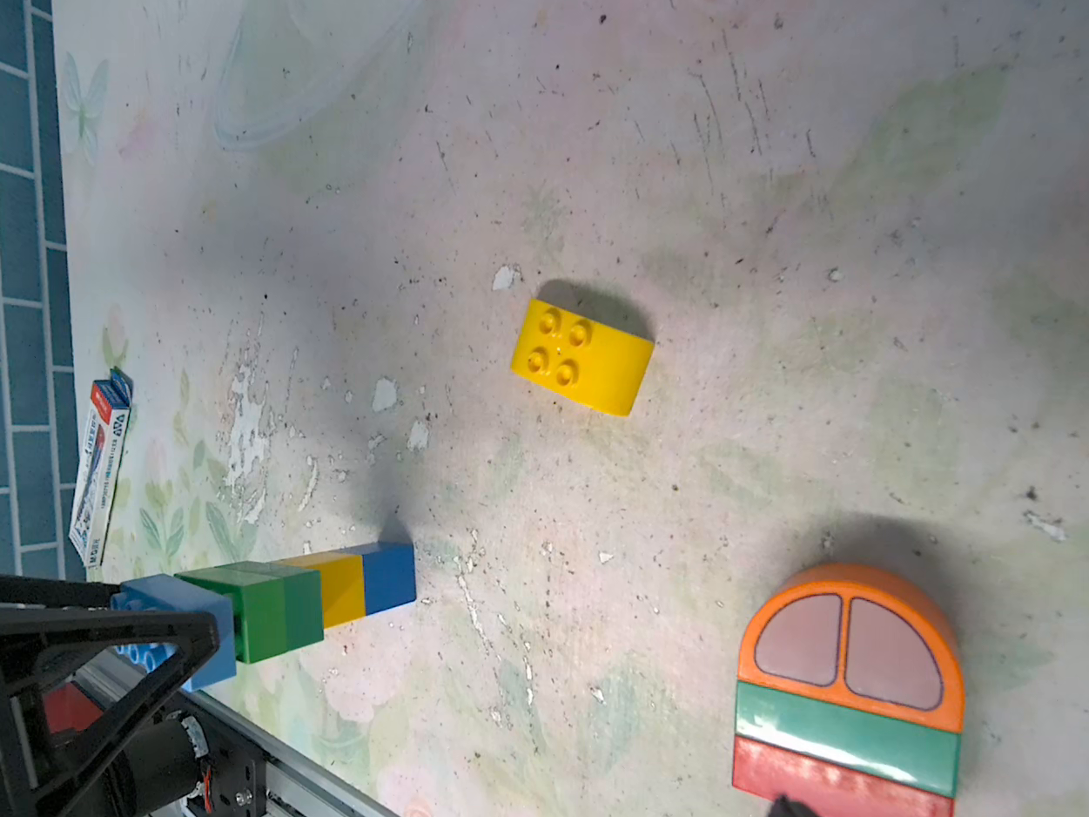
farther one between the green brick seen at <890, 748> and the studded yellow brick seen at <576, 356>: The studded yellow brick.
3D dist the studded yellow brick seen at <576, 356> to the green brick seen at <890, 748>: 7 inches.
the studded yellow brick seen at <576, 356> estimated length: 2 inches.
